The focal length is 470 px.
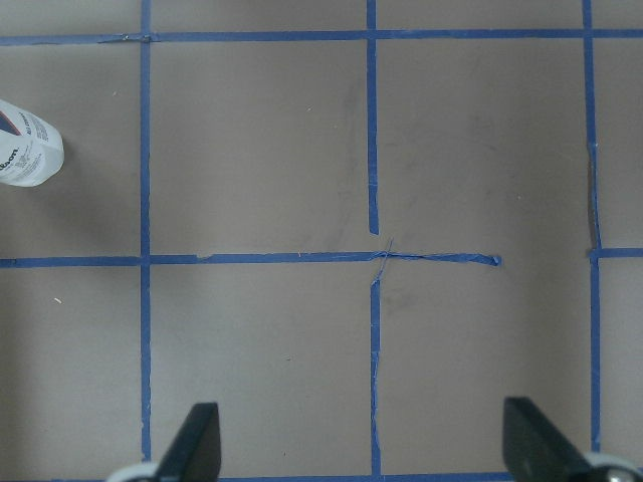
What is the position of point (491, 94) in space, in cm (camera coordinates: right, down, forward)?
(18.2, -16.0, 50.3)

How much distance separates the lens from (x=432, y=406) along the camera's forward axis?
50.1 centimetres

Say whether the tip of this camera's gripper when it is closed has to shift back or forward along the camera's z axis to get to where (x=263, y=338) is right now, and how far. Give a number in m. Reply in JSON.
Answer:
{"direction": "forward", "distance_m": 0.339}

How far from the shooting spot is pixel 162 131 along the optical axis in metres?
0.50

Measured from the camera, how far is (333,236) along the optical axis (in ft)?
1.64

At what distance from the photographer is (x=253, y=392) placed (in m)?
0.50

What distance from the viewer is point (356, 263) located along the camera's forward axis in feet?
1.64

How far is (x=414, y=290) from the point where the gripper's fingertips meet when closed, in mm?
352

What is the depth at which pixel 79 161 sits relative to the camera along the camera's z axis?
1.632 ft

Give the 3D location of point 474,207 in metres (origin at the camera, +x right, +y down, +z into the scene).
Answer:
(0.164, -0.038, 0.503)

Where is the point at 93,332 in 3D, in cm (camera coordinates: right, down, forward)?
(-24.4, 9.6, 49.7)

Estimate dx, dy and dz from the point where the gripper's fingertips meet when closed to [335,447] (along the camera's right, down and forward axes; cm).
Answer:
(0.1, 16.2, 34.0)

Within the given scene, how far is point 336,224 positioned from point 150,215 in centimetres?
19.9

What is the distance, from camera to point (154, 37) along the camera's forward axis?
1.634ft

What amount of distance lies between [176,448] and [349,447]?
423mm

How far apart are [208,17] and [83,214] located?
0.25 meters

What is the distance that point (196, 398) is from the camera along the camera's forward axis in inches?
19.62

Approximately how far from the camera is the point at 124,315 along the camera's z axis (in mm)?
497

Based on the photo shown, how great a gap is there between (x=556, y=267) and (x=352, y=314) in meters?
0.23

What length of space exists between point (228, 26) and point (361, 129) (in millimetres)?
180

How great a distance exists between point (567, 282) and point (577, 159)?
0.441 feet

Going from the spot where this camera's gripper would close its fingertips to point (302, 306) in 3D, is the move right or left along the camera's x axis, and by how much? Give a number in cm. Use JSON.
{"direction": "left", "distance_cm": 3.3}
